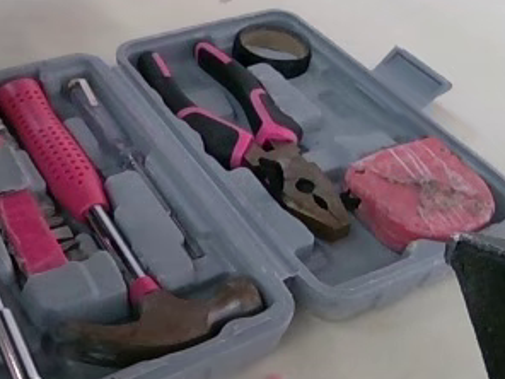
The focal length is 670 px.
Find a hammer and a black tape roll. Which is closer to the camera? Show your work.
Hammer: at (169, 323), depth ≈ 23.9 cm
Black tape roll: at (268, 45), depth ≈ 36.7 cm
Depths: 23.9 < 36.7
Closer to the camera: hammer
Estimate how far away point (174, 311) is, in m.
0.243
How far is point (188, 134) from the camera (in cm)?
30.9
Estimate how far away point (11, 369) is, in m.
0.226
